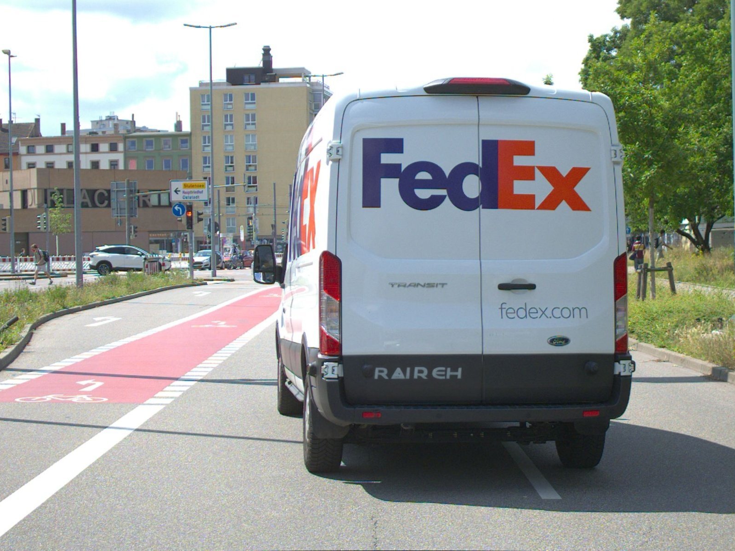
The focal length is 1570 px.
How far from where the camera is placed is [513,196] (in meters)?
9.38

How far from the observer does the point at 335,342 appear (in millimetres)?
9455

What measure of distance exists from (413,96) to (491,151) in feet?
1.88

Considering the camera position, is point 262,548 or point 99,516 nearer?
point 262,548

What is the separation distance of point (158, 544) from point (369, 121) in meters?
2.83

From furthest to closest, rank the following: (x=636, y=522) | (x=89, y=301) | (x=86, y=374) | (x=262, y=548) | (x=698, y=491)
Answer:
(x=89, y=301)
(x=86, y=374)
(x=698, y=491)
(x=636, y=522)
(x=262, y=548)

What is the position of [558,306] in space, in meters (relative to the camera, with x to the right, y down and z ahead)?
(1.14, 0.19, 9.36)

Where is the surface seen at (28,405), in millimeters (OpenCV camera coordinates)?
(-3230, 1228, 15023)

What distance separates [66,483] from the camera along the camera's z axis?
10080 mm

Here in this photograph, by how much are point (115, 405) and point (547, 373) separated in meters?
6.81

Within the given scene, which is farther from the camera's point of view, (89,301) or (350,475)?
(89,301)

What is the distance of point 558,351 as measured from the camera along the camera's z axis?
30.6 ft

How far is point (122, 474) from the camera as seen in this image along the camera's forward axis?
1048cm

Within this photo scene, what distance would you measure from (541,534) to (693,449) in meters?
3.89

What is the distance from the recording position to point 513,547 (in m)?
8.16

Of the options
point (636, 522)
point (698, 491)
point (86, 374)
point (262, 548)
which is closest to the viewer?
point (262, 548)

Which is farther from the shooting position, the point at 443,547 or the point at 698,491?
the point at 698,491

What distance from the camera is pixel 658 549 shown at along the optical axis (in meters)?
8.07

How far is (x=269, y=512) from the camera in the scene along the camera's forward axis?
29.8 feet

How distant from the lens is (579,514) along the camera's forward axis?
9.15m

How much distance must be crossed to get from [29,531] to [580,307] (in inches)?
135

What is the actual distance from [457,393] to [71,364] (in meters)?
11.8

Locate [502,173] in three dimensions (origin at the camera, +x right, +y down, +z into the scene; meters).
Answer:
(0.81, -0.60, 9.36)
